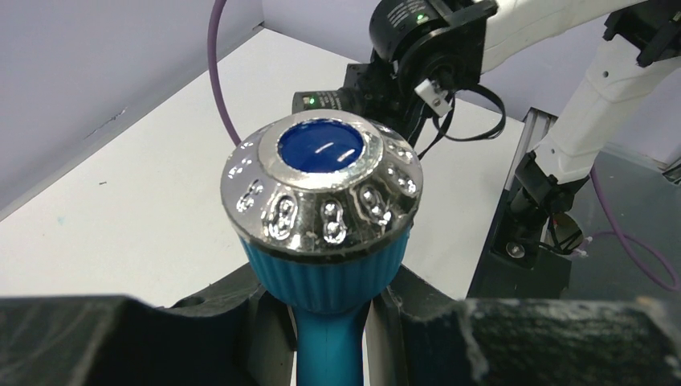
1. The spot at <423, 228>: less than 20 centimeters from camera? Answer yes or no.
no
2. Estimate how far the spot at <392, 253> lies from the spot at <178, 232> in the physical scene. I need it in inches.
22.2 inches
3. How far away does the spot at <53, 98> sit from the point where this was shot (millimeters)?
584 millimeters
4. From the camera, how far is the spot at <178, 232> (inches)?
22.0 inches
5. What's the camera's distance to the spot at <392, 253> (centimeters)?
7.1 centimeters
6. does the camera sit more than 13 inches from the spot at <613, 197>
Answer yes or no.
yes
